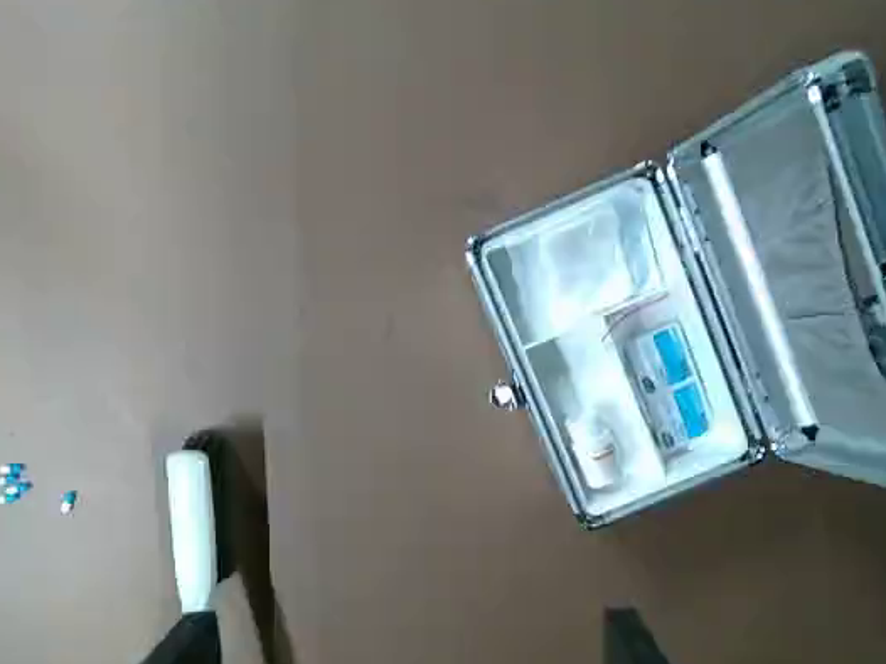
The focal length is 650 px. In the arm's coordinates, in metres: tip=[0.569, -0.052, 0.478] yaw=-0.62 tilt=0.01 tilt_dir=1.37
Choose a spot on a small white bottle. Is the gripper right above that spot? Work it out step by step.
Small white bottle: pixel (590, 449)
Spot straight below the gripper: (449, 391)
Offset right in the picture ≈ 0.115 m
Offset up in the picture ≈ -0.037 m
Picture right, in the arm's axes = (cos(yaw), sin(yaw)) = (cos(-0.62), sin(-0.62)) = (0.814, -0.581)
Picture up, in the arm's axes = (-sin(yaw), cos(yaw)) = (0.581, 0.814)
Move = offset right × picture right + offset up × picture up = 0.115 × (0.814, -0.581) + (-0.037) × (0.581, 0.814) = (0.072, -0.097) m
Goal = tip + move = (0.569, -0.052) + (0.072, -0.097) = (0.641, -0.149) m
Length of the move = √(0.072² + (-0.097)²) = 0.121 m
Lined up (within 0.02 m)? 0.121 ≥ 0.02, so no
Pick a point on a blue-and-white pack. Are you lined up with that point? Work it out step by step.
Blue-and-white pack: pixel (669, 388)
Spot straight below the gripper: (449, 391)
Offset right in the picture ≈ 0.182 m
Offset up in the picture ≈ 0.010 m
Picture right, in the arm's axes = (cos(yaw), sin(yaw)) = (cos(-0.62), sin(-0.62)) = (0.814, -0.581)
Picture up, in the arm's axes = (-sin(yaw), cos(yaw)) = (0.581, 0.814)
Move = offset right × picture right + offset up × picture up = 0.182 × (0.814, -0.581) + 0.010 × (0.581, 0.814) = (0.154, -0.098) m
Goal = tip + move = (0.569, -0.052) + (0.154, -0.098) = (0.723, -0.150) m
Length of the move = √(0.154² + (-0.098)²) = 0.183 m
Lined up (within 0.02 m)? 0.183 ≥ 0.02, so no
